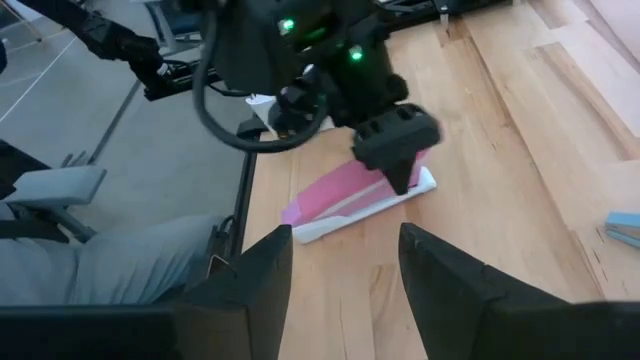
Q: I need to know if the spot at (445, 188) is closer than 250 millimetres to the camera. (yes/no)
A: No.
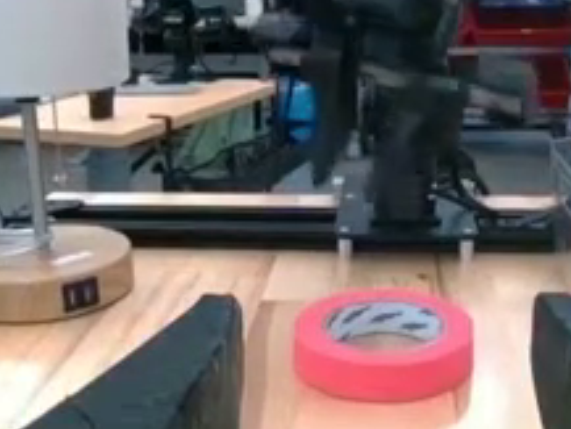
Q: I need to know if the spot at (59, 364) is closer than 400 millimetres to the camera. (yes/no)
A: No.
